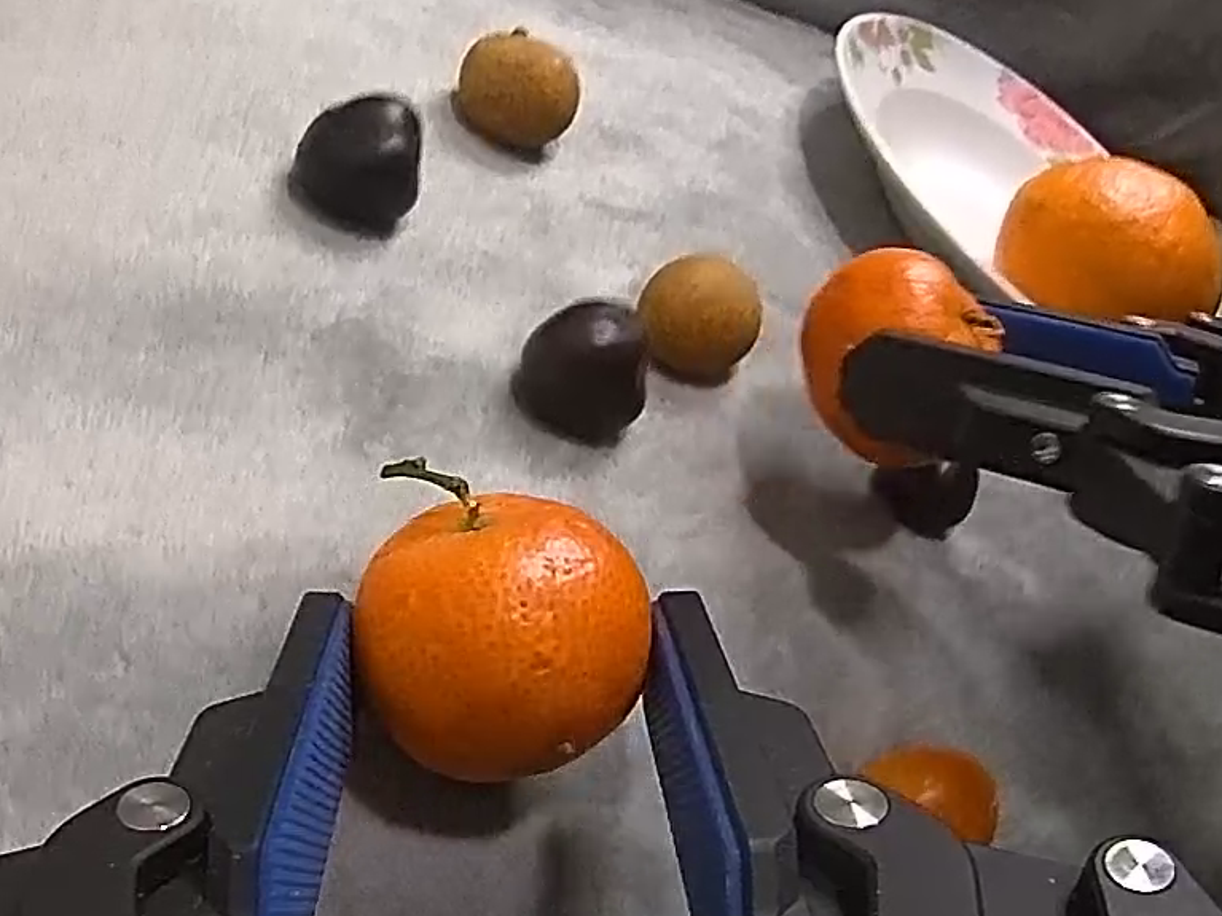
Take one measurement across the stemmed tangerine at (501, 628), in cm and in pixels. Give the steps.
Physical size ≈ 3.6 cm
Edge pixels: (465, 782), (533, 495)
Size in pixels = √((533 − 465)² + (782 − 495)²) = 295 px
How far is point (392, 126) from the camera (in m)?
0.188
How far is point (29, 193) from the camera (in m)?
0.165
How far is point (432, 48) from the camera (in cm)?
24.6
